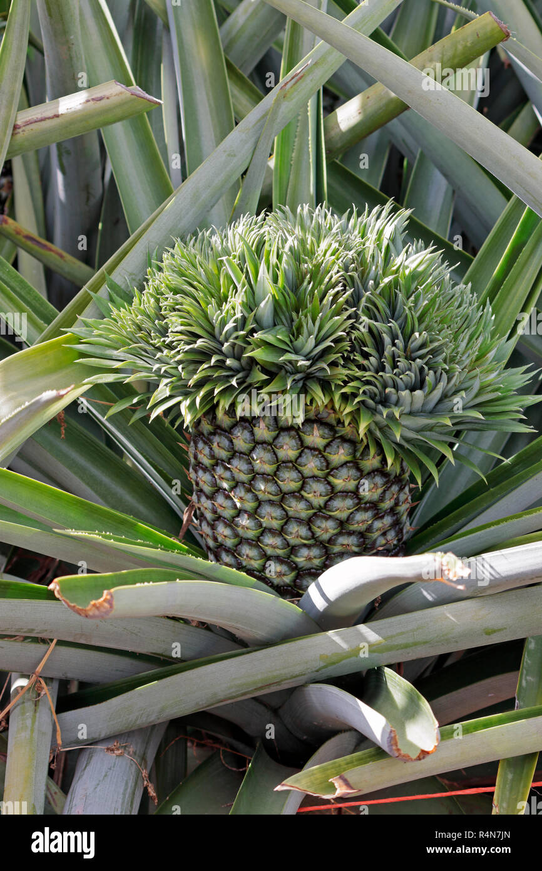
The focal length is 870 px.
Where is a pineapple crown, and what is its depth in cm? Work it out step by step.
Position in the image: (313, 334)
Opposite edges: (87, 319), (522, 368)
Size in the image = √((522 - 87)² + (368 - 319)²) = 438 px
Physical size ≈ 24.9 cm
Depth = focal length · physical size / size in the image = 870 · 24.9 / 438 = 49.5 cm
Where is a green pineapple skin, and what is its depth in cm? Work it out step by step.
Position in the image: (293, 497)
Opposite edges: (191, 475), (406, 522)
Size in the image = √((406 - 191)² + (522 - 475)²) = 220 px
Physical size ≈ 13.3 cm
Depth = focal length · physical size / size in the image = 870 · 13.3 / 220 = 52.6 cm
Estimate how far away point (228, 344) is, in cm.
48.4
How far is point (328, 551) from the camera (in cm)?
53.9
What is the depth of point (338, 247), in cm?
49.2
